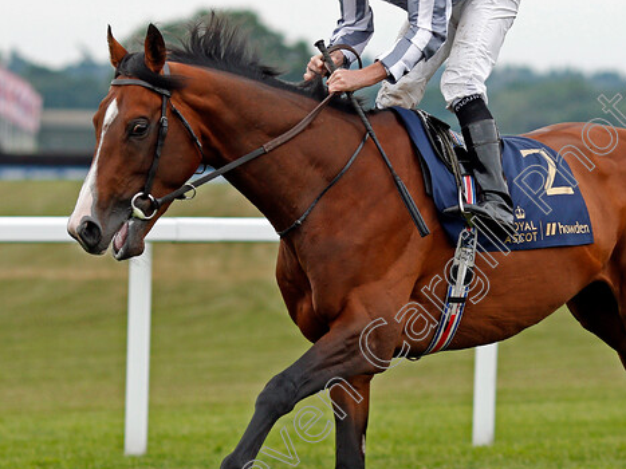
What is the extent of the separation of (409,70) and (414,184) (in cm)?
39

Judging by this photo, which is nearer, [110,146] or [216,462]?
[110,146]

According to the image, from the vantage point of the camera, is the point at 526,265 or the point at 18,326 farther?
the point at 18,326

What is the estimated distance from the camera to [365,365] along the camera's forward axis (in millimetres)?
7702

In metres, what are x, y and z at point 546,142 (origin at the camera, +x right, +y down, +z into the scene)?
(0.88, -0.35, 9.43)

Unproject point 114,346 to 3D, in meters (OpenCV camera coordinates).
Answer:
(-1.95, 1.10, 24.75)

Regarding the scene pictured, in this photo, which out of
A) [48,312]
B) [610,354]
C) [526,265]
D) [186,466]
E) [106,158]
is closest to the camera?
[106,158]

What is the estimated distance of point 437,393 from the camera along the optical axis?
1906cm

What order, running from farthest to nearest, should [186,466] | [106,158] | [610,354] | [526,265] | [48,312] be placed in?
[48,312]
[610,354]
[186,466]
[526,265]
[106,158]

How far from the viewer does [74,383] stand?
767 inches

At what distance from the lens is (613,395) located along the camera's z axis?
18.2 metres

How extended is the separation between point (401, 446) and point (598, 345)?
12.9 meters

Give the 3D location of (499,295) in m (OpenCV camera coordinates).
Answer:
(0.64, 0.21, 8.63)

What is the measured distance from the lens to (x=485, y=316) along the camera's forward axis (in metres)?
8.62

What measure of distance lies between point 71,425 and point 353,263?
690cm

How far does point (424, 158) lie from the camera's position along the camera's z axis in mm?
8405

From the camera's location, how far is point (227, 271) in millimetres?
40122

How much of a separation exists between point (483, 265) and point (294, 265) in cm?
77

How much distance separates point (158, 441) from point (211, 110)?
569cm

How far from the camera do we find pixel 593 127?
9.82 meters

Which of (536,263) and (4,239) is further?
(4,239)

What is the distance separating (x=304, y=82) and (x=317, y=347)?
1273 millimetres

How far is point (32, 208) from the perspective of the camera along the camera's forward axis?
2216 inches
